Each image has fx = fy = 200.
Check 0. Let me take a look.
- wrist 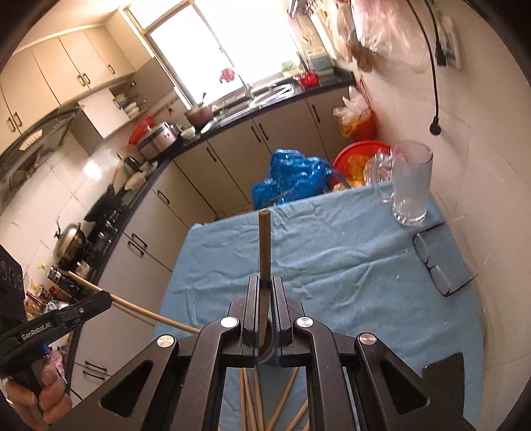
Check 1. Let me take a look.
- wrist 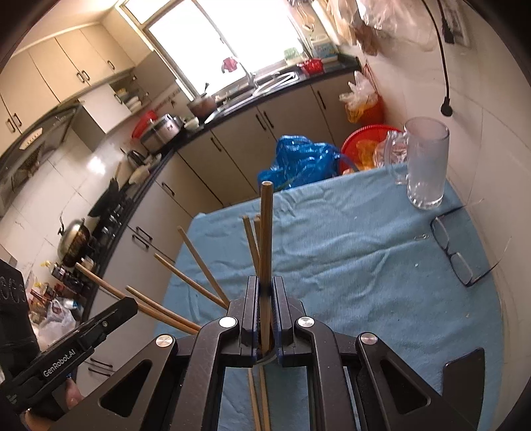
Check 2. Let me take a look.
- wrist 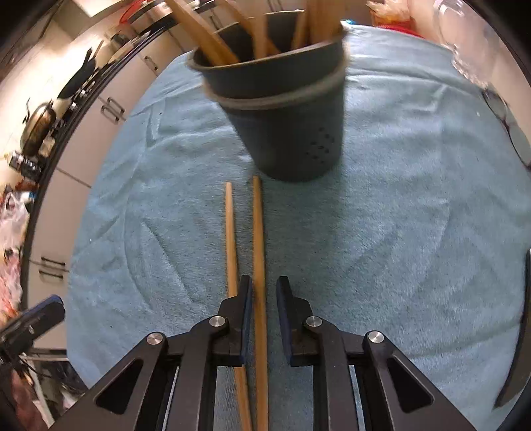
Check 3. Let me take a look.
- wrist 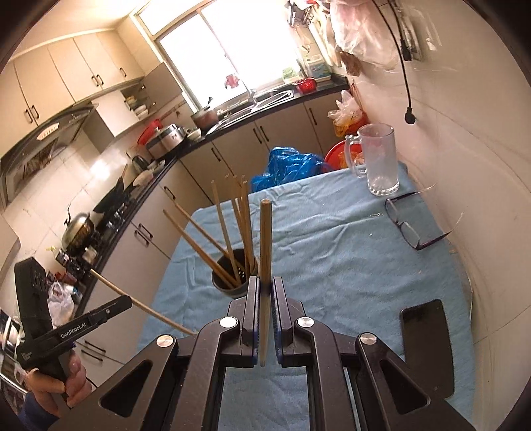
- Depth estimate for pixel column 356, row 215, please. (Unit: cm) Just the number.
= 40.0
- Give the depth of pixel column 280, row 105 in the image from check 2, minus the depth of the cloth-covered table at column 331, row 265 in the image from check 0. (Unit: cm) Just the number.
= -29.0
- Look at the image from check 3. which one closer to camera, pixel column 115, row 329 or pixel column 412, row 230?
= pixel column 412, row 230
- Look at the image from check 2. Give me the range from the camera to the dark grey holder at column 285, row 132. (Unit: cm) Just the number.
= 9.2
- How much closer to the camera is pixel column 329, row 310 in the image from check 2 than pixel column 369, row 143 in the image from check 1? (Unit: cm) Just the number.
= 56.2
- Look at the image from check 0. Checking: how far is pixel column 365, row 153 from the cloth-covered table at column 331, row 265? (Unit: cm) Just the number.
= 60.5
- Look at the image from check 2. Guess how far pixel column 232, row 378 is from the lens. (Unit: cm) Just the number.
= 11.4
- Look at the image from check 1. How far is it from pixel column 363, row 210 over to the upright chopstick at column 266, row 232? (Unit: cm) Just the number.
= 32.3
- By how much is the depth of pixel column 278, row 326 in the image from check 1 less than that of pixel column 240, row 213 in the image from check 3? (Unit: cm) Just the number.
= 21.6
